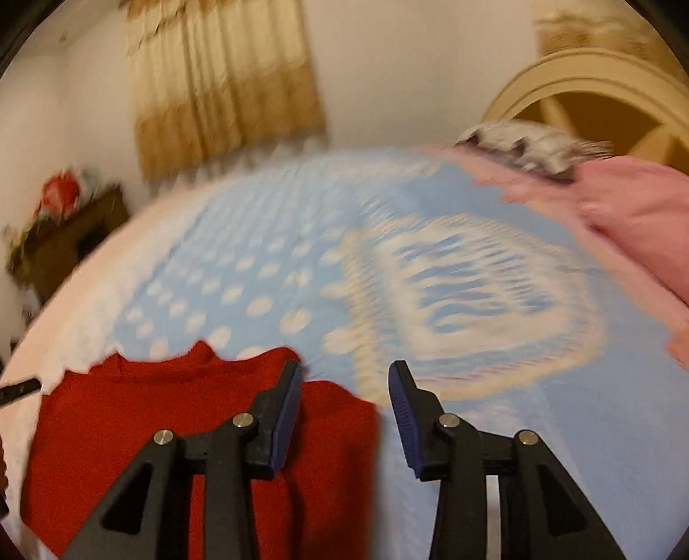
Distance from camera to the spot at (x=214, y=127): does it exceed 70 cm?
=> yes
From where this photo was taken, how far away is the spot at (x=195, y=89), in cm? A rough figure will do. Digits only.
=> 143
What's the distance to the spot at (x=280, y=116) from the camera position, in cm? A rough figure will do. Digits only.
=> 168
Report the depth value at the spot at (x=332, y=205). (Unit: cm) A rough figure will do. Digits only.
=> 54
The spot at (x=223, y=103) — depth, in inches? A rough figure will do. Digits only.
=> 60
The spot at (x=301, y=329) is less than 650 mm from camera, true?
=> yes
